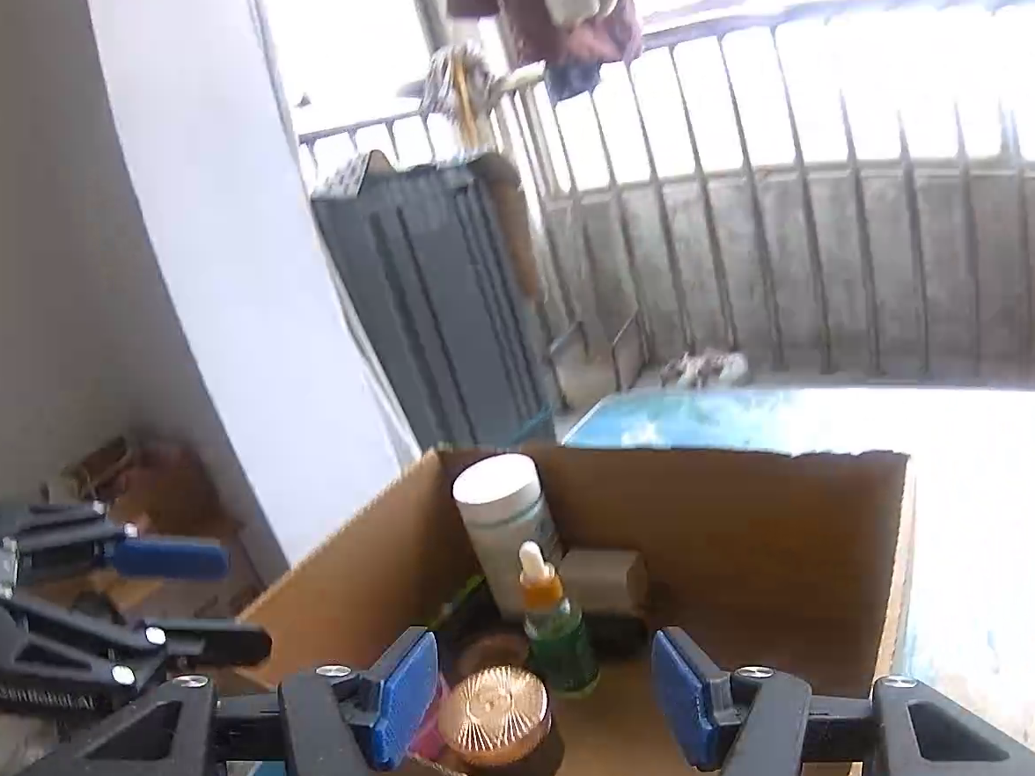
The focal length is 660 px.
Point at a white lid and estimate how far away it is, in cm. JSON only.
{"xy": [499, 486], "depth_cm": 40.0}
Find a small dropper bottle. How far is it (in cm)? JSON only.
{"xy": [562, 656], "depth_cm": 36.5}
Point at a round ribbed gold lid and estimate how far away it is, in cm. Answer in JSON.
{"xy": [495, 716], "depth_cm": 31.7}
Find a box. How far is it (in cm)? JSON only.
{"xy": [782, 561], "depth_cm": 38.0}
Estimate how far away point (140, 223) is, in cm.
75.9
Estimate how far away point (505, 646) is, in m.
0.403
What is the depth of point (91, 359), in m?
1.131
